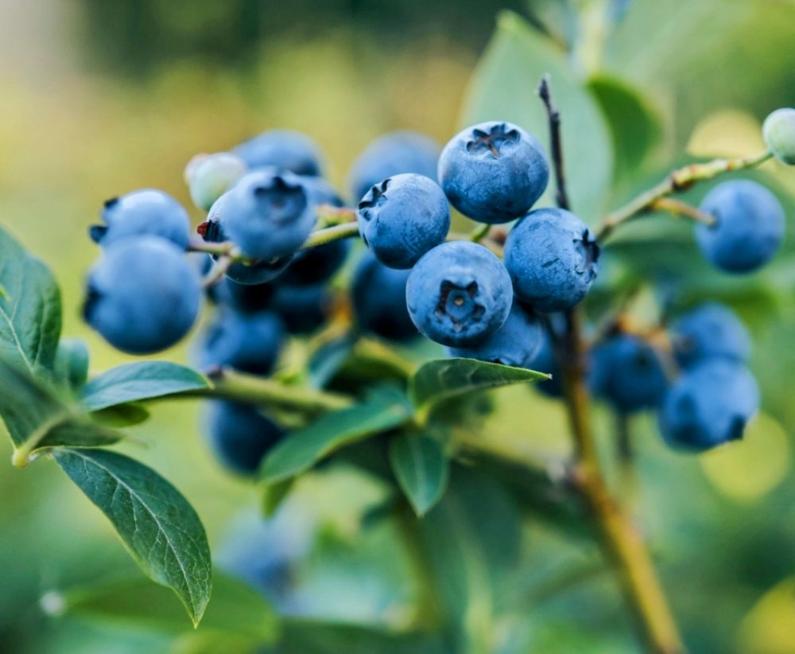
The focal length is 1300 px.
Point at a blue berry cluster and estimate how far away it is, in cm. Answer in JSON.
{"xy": [413, 271], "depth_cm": 17.5}
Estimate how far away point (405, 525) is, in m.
0.26
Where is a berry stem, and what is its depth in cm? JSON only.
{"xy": [676, 186], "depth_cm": 20.0}
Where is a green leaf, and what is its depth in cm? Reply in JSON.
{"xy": [165, 610], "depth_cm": 23.4}
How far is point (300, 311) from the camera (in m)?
0.23
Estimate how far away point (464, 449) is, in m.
0.22
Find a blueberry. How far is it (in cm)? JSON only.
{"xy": [142, 295], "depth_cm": 16.5}
